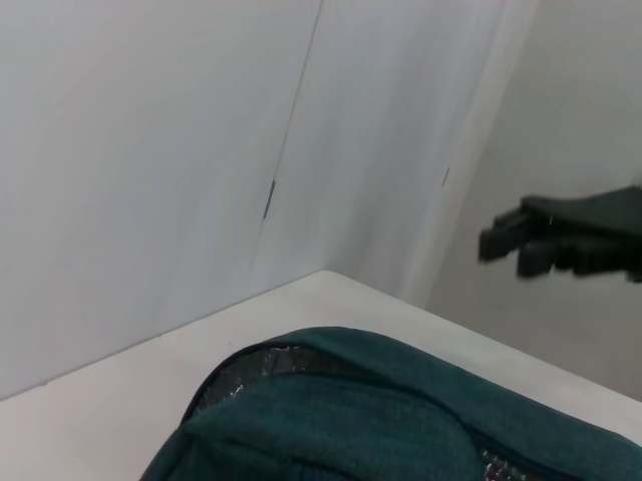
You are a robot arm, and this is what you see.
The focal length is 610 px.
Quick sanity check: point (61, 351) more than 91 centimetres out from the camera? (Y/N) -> N
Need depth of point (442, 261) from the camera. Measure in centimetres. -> 161.4 centimetres
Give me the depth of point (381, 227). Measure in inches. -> 40.1 inches
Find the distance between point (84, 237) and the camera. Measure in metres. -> 0.418 metres
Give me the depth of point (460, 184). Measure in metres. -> 1.453 metres
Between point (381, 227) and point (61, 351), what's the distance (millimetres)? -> 653 millimetres
